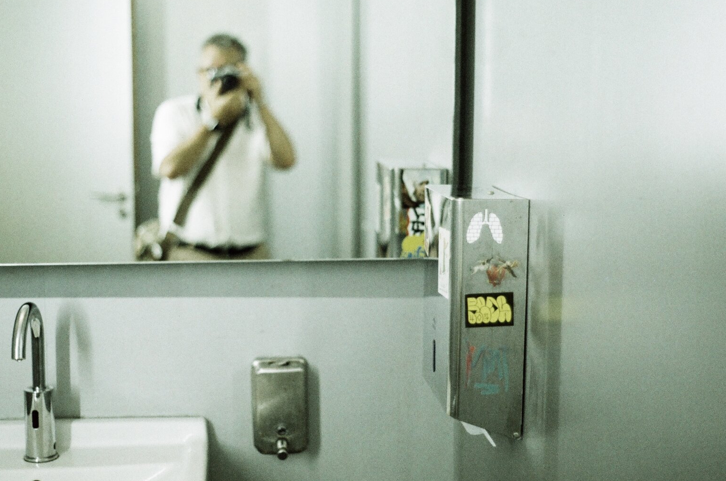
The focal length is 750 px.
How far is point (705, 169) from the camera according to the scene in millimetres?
616

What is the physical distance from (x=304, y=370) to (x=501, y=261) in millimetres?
416

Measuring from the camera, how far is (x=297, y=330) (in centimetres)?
124

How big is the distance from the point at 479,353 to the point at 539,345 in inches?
3.1

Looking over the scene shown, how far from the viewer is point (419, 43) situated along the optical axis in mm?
1186

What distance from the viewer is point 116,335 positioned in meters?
1.21

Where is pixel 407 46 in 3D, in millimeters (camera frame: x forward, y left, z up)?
(1183, -70, 304)

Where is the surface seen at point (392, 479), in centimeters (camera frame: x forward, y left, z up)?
(127, -5, -40)

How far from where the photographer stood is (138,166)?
1.16m

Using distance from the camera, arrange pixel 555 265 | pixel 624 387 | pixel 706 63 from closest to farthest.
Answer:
pixel 706 63 → pixel 624 387 → pixel 555 265

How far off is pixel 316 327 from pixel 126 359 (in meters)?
0.31

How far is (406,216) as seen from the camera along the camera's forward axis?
3.99ft

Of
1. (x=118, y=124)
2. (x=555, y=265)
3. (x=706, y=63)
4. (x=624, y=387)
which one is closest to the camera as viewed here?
(x=706, y=63)

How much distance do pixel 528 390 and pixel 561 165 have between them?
1.04 feet

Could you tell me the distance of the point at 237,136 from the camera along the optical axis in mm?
1175

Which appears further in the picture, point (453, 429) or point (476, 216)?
point (453, 429)

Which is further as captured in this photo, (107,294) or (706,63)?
(107,294)

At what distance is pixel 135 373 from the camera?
122cm

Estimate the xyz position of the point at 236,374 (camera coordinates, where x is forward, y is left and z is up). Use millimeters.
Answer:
(1235, 207, -219)

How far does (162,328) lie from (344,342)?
0.97 ft

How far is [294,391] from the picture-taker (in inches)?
48.0

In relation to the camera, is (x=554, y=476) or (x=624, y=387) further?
(x=554, y=476)

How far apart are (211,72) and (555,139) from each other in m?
0.55
